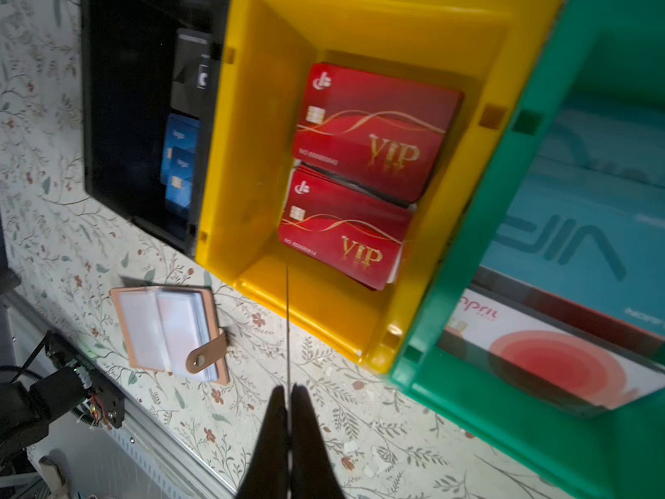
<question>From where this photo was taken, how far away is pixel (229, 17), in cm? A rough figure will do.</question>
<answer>The z-distance from the camera to pixel (229, 17) is 12 centimetres.</answer>
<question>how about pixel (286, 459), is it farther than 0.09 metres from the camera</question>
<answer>no</answer>
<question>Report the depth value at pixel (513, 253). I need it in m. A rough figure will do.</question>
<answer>The distance between the lens and pixel (513, 253) is 0.16 metres.</answer>
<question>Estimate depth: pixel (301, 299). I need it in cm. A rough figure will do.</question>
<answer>Pixel (301, 299) is at a depth of 19 centimetres.</answer>
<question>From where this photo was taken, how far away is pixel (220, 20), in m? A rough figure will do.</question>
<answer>From the lens, pixel (220, 20) is about 0.12 metres away.</answer>
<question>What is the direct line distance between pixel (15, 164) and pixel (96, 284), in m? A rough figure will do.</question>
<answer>From pixel (15, 164) to pixel (96, 284) it is 0.23 metres.</answer>
